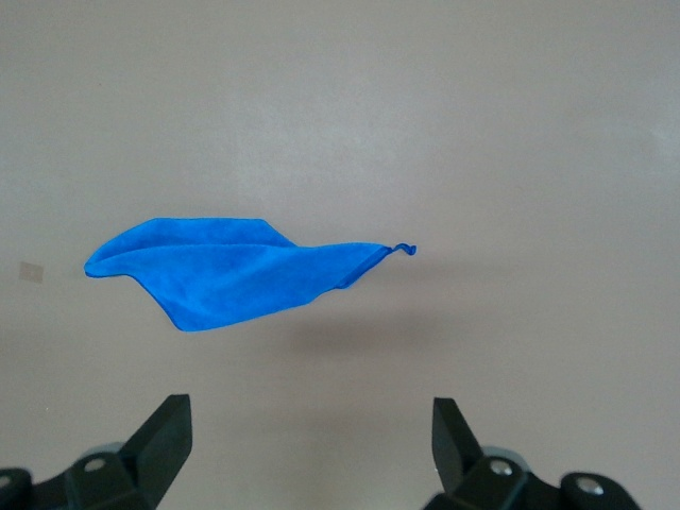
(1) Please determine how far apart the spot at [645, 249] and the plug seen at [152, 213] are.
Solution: I can't answer that: there isn't a plug in the photo.
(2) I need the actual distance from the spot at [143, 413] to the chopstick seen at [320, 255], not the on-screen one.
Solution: There isn't a chopstick in this view.
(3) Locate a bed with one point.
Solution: I can't spot any bed.
